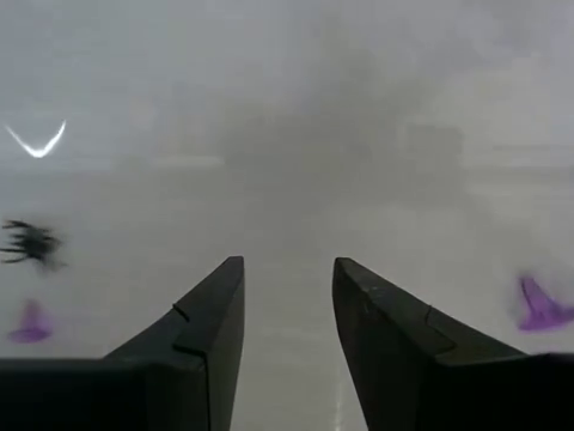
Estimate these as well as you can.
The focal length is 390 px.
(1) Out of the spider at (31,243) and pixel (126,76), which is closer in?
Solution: In the depth comparison of the spider at (31,243) and pixel (126,76), the closer one is pixel (126,76).
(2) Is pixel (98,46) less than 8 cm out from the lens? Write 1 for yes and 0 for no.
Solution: 0
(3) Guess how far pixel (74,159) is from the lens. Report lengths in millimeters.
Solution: The distance from the camera to pixel (74,159) is 179 mm.
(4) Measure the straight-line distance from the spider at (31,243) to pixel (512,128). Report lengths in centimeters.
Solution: A string stretched from the spider at (31,243) to pixel (512,128) would measure 23.0 cm.
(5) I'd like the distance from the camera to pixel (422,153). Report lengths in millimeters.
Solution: Pixel (422,153) sits 162 mm from the camera.
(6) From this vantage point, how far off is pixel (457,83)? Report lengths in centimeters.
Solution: From the viewpoint of this photo, pixel (457,83) is 15.3 cm away.
